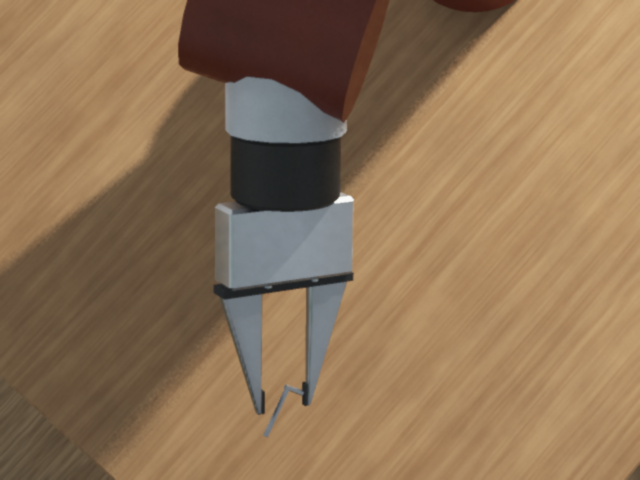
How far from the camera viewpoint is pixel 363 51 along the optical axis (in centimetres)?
92.8

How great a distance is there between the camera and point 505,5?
1354 mm

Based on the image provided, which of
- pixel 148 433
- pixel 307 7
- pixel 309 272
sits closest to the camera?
pixel 307 7

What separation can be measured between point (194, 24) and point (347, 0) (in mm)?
93

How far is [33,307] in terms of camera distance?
129.6 cm

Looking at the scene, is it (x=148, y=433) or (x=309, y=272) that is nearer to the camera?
(x=309, y=272)

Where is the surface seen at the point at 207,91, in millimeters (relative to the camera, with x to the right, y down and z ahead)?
(-99, -130, 1341)

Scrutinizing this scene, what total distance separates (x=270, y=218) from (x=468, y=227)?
37.9 centimetres

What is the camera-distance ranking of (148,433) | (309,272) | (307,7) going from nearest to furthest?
(307,7)
(309,272)
(148,433)

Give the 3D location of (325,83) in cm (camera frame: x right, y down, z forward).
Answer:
(0.3, -9.3, 91.3)

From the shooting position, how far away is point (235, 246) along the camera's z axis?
957 millimetres

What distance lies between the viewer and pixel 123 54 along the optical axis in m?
1.35

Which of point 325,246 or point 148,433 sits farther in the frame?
point 148,433

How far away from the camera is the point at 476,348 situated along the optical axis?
4.212 ft

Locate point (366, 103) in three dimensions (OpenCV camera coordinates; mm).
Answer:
(41, -119, 1337)

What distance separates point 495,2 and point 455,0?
0.04 metres

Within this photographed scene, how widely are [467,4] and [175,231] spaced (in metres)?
0.32

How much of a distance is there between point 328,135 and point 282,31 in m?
0.08

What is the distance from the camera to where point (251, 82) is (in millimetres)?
930

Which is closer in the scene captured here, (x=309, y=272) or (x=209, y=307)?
(x=309, y=272)

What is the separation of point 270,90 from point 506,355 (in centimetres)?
44.4

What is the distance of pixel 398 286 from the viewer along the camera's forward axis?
1.30 meters

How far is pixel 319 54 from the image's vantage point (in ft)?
2.96
